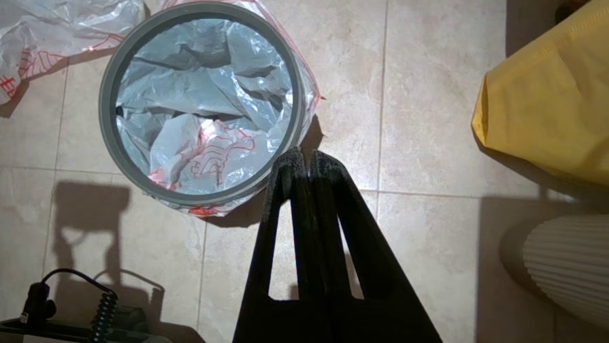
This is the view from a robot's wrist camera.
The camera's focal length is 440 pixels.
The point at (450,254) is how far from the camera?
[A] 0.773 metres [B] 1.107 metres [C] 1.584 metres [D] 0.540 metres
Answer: [A]
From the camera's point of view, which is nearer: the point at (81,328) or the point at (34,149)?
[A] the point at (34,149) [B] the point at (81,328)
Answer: [B]
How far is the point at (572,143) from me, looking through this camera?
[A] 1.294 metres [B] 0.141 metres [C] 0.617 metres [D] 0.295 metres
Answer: [C]
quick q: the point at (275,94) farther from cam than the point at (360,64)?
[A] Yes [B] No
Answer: [B]
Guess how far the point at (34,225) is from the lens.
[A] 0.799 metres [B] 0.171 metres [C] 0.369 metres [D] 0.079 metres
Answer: [A]
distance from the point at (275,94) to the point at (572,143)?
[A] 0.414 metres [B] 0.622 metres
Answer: [A]
